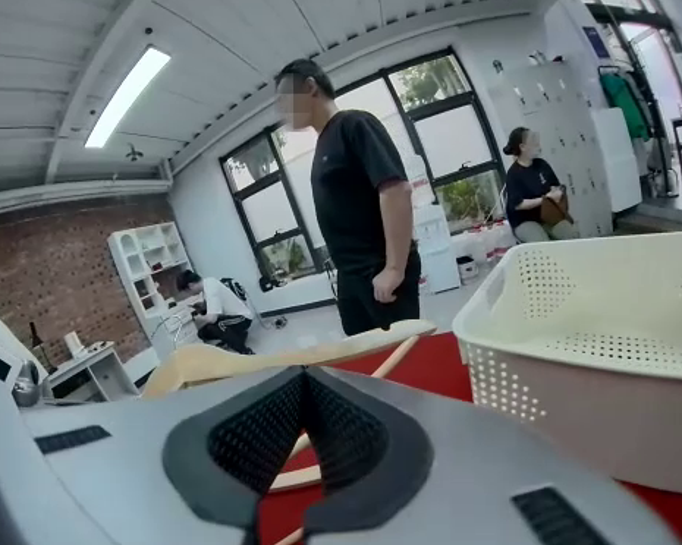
distance camera to the surface at 437,128 (feet):
7.5
nearer item, the surface at 275,258 vs the surface at 461,138:
surface at 461,138
line length the surface at 275,258 to the surface at 220,153 (feet):
6.1
